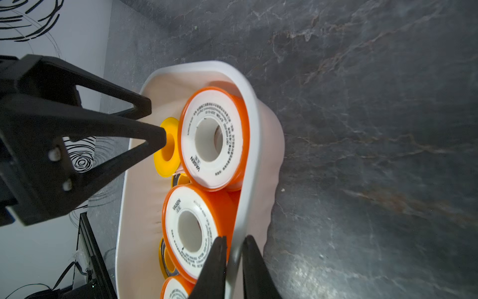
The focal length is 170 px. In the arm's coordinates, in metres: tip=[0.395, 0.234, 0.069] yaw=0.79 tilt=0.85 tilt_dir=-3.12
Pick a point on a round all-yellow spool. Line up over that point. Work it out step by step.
Round all-yellow spool: at (166, 156)
Where the gripper would land: (279, 218)
Gap right in the image ≈ -0.098 m
Gap up in the image ≈ 0.049 m
Image right, in the arm's axes = (cos(yaw), sin(yaw)) = (cos(0.79), sin(0.79)) = (0.704, 0.710)
Image up, in the arm's axes = (-sin(yaw), cos(yaw)) = (-0.710, 0.704)
Move = gap right × image right + gap up × image up = -0.098 × (0.704, 0.710) + 0.049 × (-0.710, 0.704) = (-0.104, -0.035) m
Goal = tip + move = (0.395, 0.234) + (-0.104, -0.035) = (0.291, 0.199) m
Length of the move = √((-0.104)² + (-0.035)²) = 0.110 m
Lined up before the move (within 0.02 m)? 0.110 ≥ 0.02, so no
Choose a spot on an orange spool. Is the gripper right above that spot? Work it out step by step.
Orange spool: at (214, 111)
Where the gripper would land: (279, 218)
Gap right in the image ≈ -0.023 m
Gap up in the image ≈ 0.077 m
Image right, in the arm's axes = (cos(yaw), sin(yaw)) = (cos(0.79), sin(0.79)) = (0.704, 0.710)
Image up, in the arm's axes = (-sin(yaw), cos(yaw)) = (-0.710, 0.704)
Move = gap right × image right + gap up × image up = -0.023 × (0.704, 0.710) + 0.077 × (-0.710, 0.704) = (-0.071, 0.038) m
Goal = tip + move = (0.395, 0.234) + (-0.071, 0.038) = (0.324, 0.272) m
Length of the move = √((-0.071)² + 0.038²) = 0.081 m
Lined up (within 0.02 m)? 0.081 ≥ 0.02, so no
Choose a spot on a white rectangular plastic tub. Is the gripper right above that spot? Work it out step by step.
White rectangular plastic tub: at (171, 84)
Where the gripper would land: (279, 218)
Gap right in the image ≈ -0.084 m
Gap up in the image ≈ 0.114 m
Image right, in the arm's axes = (cos(yaw), sin(yaw)) = (cos(0.79), sin(0.79)) = (0.704, 0.710)
Image up, in the arm's axes = (-sin(yaw), cos(yaw)) = (-0.710, 0.704)
Move = gap right × image right + gap up × image up = -0.084 × (0.704, 0.710) + 0.114 × (-0.710, 0.704) = (-0.140, 0.021) m
Goal = tip + move = (0.395, 0.234) + (-0.140, 0.021) = (0.255, 0.255) m
Length of the move = √((-0.140)² + 0.021²) = 0.142 m
Lined up (within 0.02 m)? 0.142 ≥ 0.02, so no
